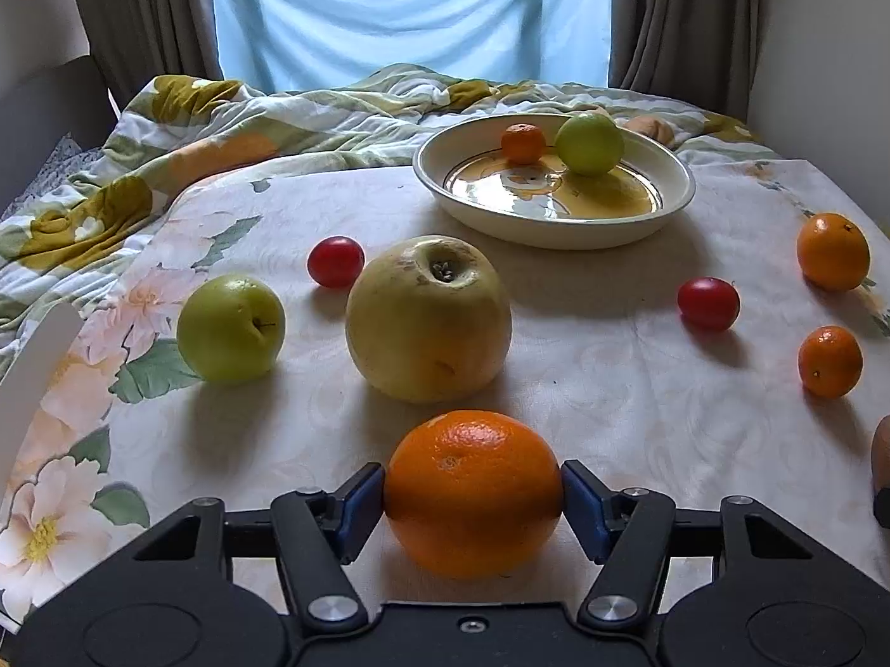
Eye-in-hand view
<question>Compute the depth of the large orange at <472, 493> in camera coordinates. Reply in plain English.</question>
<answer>The depth of the large orange at <472, 493> is 11.7 centimetres.</answer>
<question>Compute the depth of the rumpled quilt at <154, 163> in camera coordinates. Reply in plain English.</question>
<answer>The depth of the rumpled quilt at <154, 163> is 71.5 centimetres.</answer>
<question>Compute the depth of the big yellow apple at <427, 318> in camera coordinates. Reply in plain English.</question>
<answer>The depth of the big yellow apple at <427, 318> is 16.6 centimetres.</answer>
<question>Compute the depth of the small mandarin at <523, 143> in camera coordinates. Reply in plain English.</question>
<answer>The depth of the small mandarin at <523, 143> is 33.0 centimetres.</answer>
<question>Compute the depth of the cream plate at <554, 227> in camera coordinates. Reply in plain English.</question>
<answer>The depth of the cream plate at <554, 227> is 23.6 centimetres.</answer>
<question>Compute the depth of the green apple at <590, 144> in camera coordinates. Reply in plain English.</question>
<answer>The depth of the green apple at <590, 144> is 30.5 centimetres.</answer>
